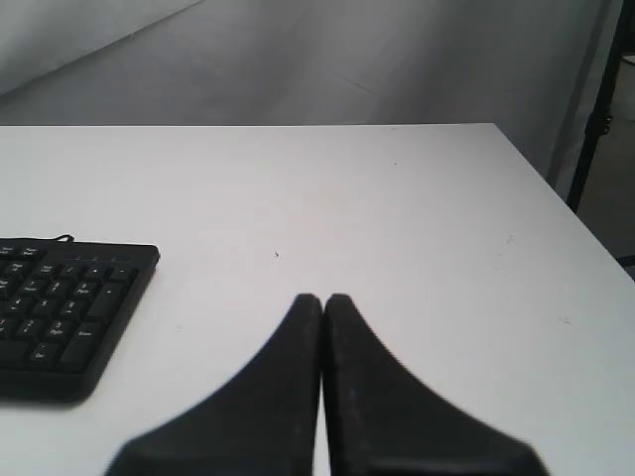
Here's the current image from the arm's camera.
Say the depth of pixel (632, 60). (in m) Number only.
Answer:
0.827
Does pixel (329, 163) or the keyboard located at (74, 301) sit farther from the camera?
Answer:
pixel (329, 163)
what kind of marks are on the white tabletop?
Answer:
a few tiny dark specks
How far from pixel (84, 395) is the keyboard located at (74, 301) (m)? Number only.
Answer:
0.072
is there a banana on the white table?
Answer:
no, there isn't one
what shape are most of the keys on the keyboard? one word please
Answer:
square
